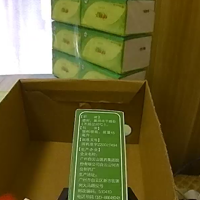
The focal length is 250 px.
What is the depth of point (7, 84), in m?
0.670
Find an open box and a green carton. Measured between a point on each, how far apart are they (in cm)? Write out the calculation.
Open box: pixel (159, 136), depth ≈ 27.6 cm
Green carton: pixel (97, 170), depth ≈ 11.7 cm
Difference across the image ≈ 7.2 cm
Depth difference = 27.6 − 11.7 = 15.9 cm
Total distance = √(difference across the image² + depth difference²) = √(7.2² + 15.9²) = 17.5 cm
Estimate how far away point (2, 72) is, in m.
1.617
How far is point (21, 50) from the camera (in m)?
1.543
